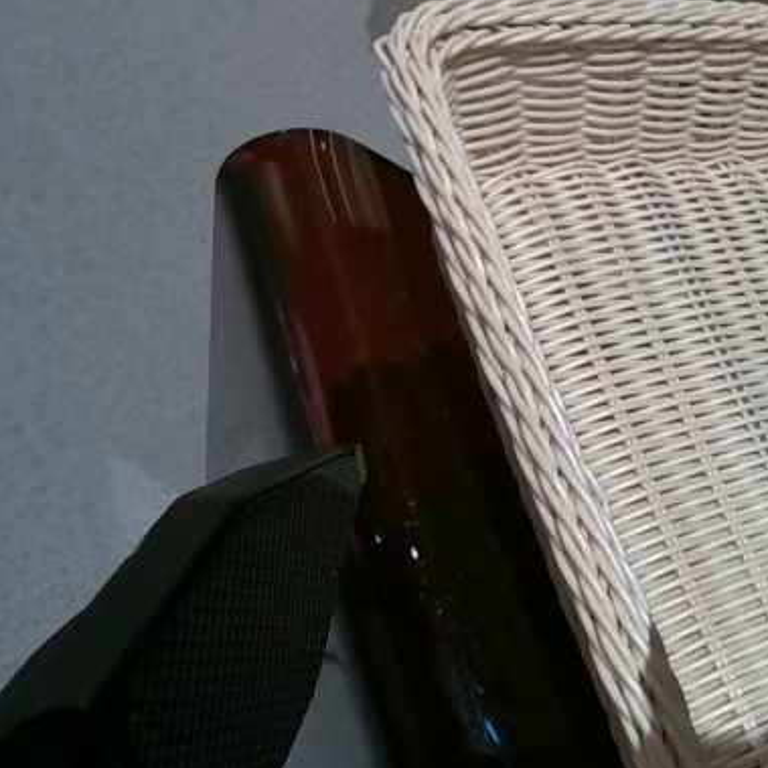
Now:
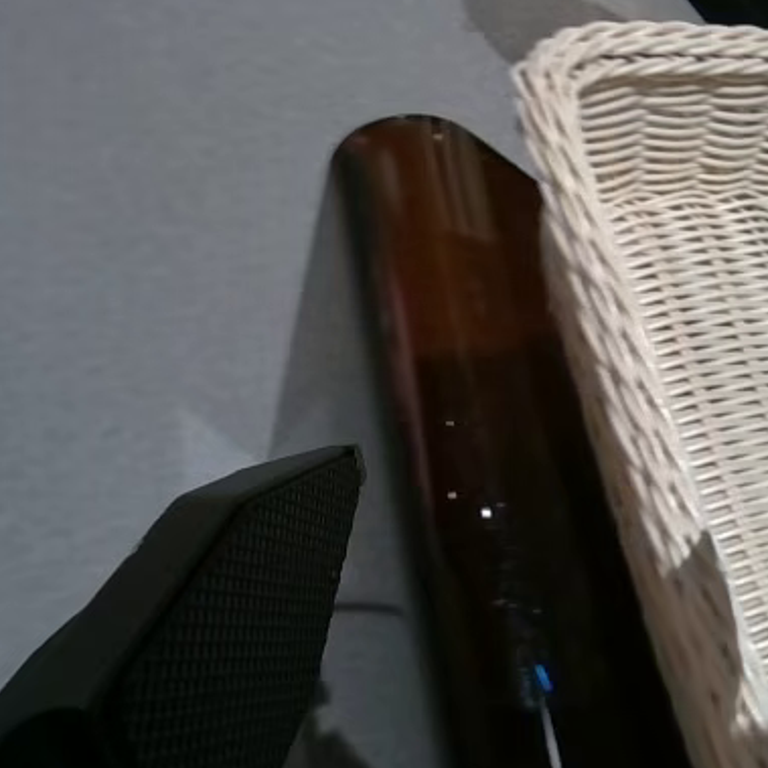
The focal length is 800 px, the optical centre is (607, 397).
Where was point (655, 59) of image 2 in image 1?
[519, 28]
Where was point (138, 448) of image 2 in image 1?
[68, 502]
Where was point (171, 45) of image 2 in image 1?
[78, 99]
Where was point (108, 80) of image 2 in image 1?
[14, 137]
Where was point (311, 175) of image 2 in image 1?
hidden
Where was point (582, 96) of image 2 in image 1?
[449, 67]
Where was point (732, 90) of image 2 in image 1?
[604, 57]
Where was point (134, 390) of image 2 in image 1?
[60, 443]
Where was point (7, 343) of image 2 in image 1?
out of view
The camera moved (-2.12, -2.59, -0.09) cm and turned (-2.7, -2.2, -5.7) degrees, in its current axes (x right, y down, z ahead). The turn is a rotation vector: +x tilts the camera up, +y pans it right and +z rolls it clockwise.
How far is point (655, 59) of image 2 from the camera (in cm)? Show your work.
Same point in image 1: (519, 28)
Lens distortion: small
Corrected for the turn = (519, 28) rotated by (2.7, 2.2, 5.7) degrees = (588, -23)
Parallax in y = -23 - 59 = -82 px
Pixels from centre = -23 - 397 = -420 px
Depth = (focal length · move down - pixels from centre · move ahead) / parallax = (800 · (-2.59) - (-420) · (-0.09)) / (-82) = (-2072 - 37.8) / (-82) = -2109.8 / (-82) = 25.7 cm
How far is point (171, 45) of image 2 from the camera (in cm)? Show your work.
Same point in image 1: (78, 99)
Lens distortion: small
Corrected for the turn = (78, 99) rotated by (2.7, 2.2, 5.7) degrees = (145, 13)
Parallax in y = 13 - 45 = -32 px
Pixels from centre = 13 - 397 = -384 px
Depth = (focal length · move down - pixels from centre · move ahead) / parallax = (800 · (-2.59) - (-384) · (-0.09)) / (-32) = (-2072 - 34.56) / (-32) = -2106.56 / (-32) = 65.8 cm
